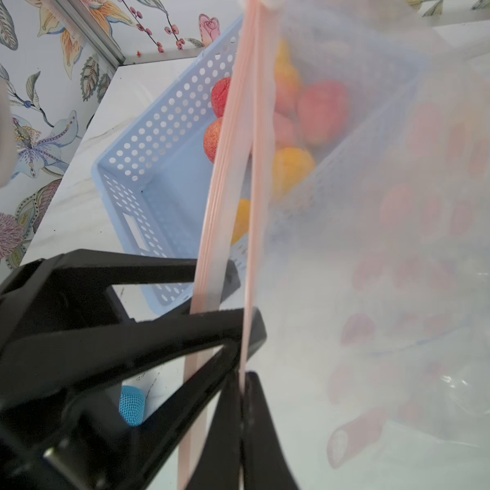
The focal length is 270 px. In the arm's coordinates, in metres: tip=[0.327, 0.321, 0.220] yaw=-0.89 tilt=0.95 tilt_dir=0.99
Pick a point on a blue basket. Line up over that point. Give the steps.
Blue basket: pixel (152, 170)
Where the gripper would land: (321, 376)
Offset right in the picture ≈ -0.227 m
Offset up in the picture ≈ 0.269 m
Picture right, in the arm's axes = (cos(yaw), sin(yaw)) = (cos(-0.89), sin(-0.89)) = (0.629, -0.777)
Picture up, in the arm's axes = (-sin(yaw), cos(yaw)) = (0.777, 0.629)
Move = offset right × picture right + offset up × picture up = -0.227 × (0.629, -0.777) + 0.269 × (0.777, 0.629) = (0.066, 0.346) m
Target = tip + move = (0.327, 0.321) + (0.066, 0.346) = (0.393, 0.667) m
Distance to move = √(0.066² + 0.346²) = 0.352 m
Already lined up (within 0.02 m)? 0.352 ≥ 0.02, so no
